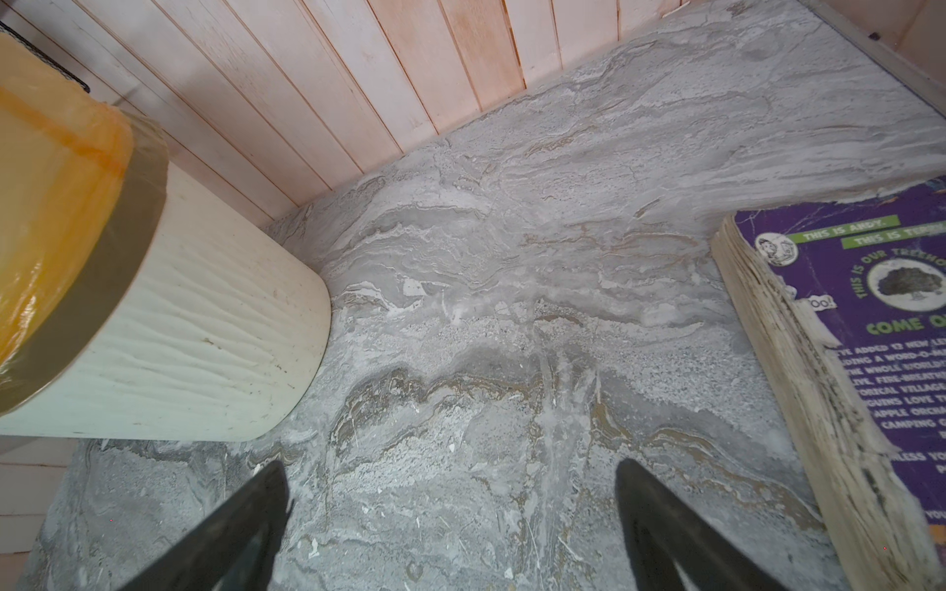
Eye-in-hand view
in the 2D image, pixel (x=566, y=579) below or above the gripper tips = below
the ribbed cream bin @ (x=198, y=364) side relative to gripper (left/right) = left
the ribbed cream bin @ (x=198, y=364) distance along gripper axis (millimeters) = 162
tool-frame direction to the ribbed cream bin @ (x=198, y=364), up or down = down
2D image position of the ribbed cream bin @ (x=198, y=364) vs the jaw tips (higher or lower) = higher
